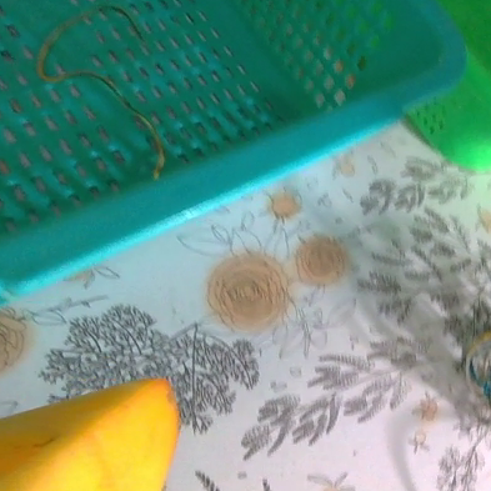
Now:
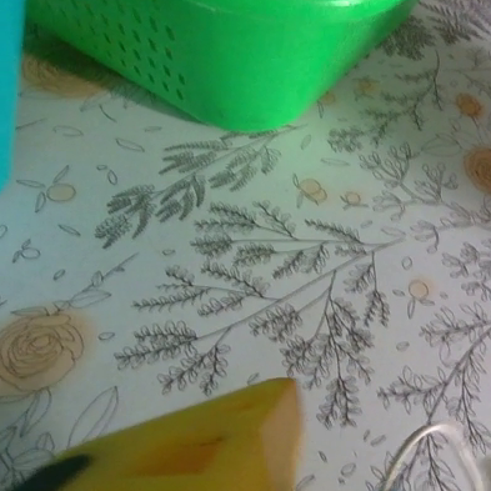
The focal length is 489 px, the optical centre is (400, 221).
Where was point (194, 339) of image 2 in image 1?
[399, 289]
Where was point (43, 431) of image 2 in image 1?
[318, 307]
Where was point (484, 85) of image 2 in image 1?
out of view
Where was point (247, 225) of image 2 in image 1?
[443, 230]
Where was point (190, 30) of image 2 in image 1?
[469, 108]
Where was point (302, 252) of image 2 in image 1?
[470, 262]
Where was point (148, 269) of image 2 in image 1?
[383, 236]
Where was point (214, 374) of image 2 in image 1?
[404, 315]
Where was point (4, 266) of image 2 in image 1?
[313, 205]
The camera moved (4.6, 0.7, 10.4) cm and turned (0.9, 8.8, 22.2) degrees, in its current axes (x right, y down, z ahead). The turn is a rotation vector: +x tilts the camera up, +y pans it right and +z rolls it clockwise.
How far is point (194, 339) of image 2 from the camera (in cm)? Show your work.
Match in image 1: (399, 289)
Lens distortion: small
With the camera's turn undone = (399, 289) rotated by (-0.9, -8.8, -22.2) degrees = (353, 307)
Disparity in x = 353 - 194 = 159 px
Pixels from centre = 353 - 400 = -47 px
Depth = (focal length × move right - pixels from centre × move ahead) / disparity = (489 × 4.6 - (-47) × 10.4) / 159 = (2249.4 - (-488.8)) / 159 = 2738.2 / 159 = 17.2 cm
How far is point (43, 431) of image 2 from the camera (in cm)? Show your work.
Match in image 1: (318, 307)
Lens distortion: too large to triangulate
Depth by eye ≈ 14.3 cm
